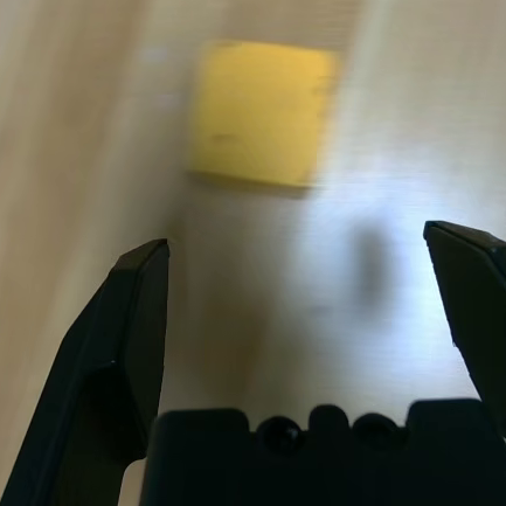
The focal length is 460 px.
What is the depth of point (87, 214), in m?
0.174
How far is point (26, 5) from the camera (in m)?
0.179
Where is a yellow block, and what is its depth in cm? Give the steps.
Position in the image: (263, 94)
Endpoints: (252, 180), (272, 45)
Apparent size = √((272 − 252)² + (180 − 45)²) = 136 px
Real size ≈ 4.8 cm
Distance from the camera = focal length × real size ÷ apparent size = 460 × 4.8 ÷ 136 = 16.2 cm
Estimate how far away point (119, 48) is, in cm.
17.5
